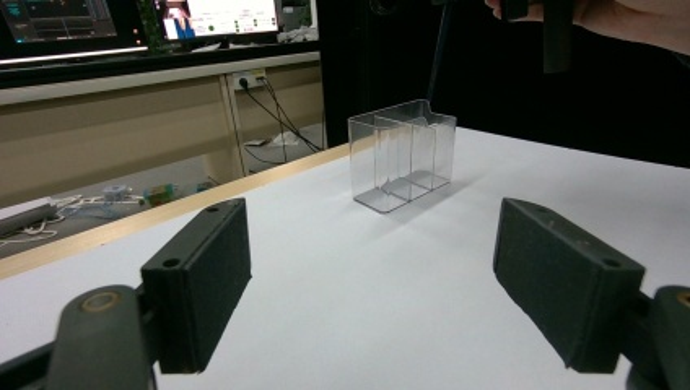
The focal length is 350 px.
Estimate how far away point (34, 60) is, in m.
1.437
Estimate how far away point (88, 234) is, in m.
0.428
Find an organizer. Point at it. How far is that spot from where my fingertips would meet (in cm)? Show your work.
Where the fingertips would meet: pixel (375, 217), depth ≈ 11.4 cm
Organizer: pixel (401, 134), depth ≈ 37.2 cm
Forward = object depth − fingertip depth = 37.2 − 11.4 = 25.8 cm
Right of the fingertips ≈ 4.9 cm
Down from the fingertips ≈ -7.1 cm
Straight-line distance = √(forward² + right² + down²) = √(25.8² + 4.9² + (-7.1)²) = 27.2 cm
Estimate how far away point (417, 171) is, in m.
0.411
